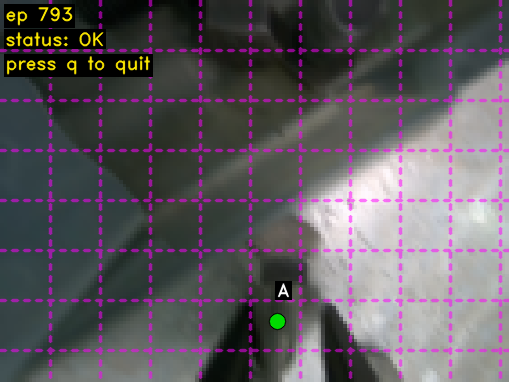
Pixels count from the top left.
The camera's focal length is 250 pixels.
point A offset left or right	3 mm left
